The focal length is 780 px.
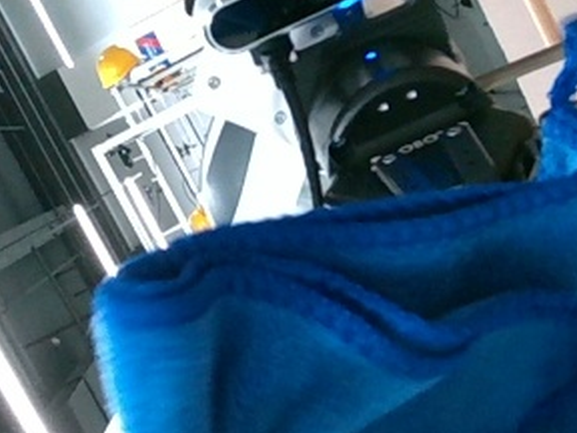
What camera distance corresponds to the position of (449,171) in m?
0.27

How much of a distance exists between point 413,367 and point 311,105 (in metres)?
0.15

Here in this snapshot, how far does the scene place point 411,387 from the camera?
13.4 cm

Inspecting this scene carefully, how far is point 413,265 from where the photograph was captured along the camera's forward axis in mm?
135

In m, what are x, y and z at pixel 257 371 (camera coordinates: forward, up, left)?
(0.126, -0.025, 0.005)

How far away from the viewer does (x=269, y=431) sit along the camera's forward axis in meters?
0.13

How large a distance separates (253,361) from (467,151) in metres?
0.16

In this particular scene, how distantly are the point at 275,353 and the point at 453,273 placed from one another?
3.6cm

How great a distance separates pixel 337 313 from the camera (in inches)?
4.99

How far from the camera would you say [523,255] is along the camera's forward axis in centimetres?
14.5

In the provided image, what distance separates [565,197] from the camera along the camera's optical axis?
0.475ft

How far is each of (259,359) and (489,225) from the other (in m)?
0.05

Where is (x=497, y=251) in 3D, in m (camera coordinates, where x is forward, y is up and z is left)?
(0.142, -0.006, -0.038)

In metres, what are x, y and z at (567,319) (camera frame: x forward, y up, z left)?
(0.149, -0.019, -0.052)

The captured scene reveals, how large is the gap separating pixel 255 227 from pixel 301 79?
0.15 m

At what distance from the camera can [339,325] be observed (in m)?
0.13

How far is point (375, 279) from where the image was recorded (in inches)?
5.25
